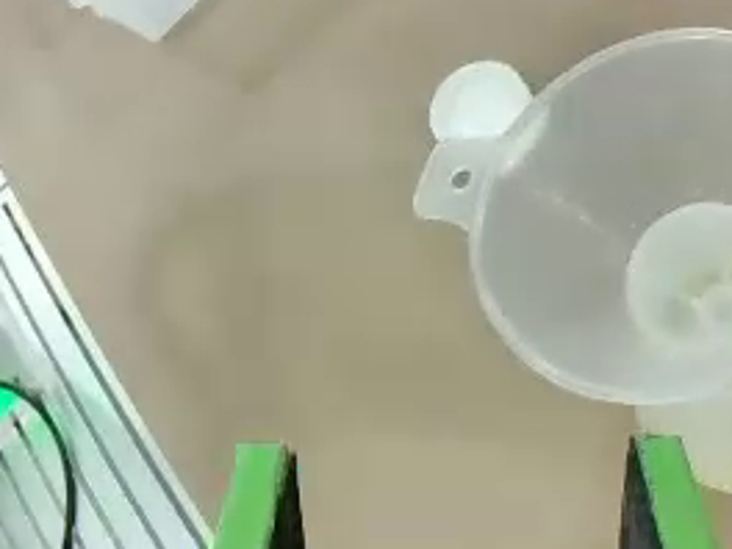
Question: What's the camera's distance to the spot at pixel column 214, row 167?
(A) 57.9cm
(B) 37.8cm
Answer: A

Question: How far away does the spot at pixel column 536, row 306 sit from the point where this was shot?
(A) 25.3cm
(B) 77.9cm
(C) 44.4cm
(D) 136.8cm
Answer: A

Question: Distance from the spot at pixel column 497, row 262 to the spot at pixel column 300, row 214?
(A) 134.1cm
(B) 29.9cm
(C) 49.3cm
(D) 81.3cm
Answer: B

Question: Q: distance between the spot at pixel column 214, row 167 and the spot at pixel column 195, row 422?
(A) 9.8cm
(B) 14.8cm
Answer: B

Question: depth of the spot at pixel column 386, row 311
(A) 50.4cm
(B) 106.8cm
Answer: A

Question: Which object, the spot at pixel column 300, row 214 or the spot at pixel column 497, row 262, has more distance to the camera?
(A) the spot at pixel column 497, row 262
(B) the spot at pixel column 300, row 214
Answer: B

